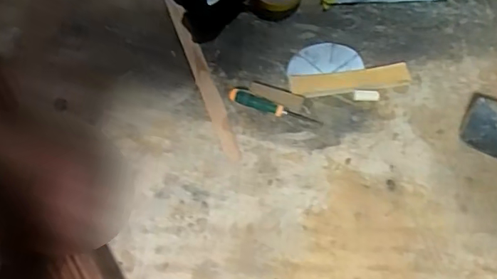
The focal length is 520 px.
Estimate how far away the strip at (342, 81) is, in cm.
76.7
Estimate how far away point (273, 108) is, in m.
0.725
